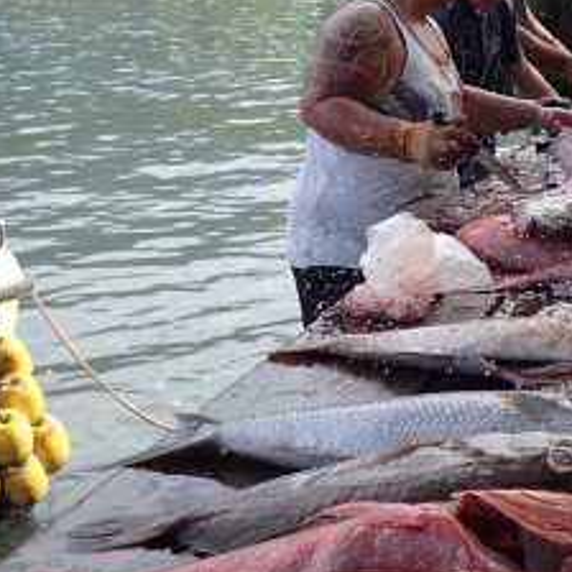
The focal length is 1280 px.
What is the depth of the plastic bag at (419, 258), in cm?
355.1
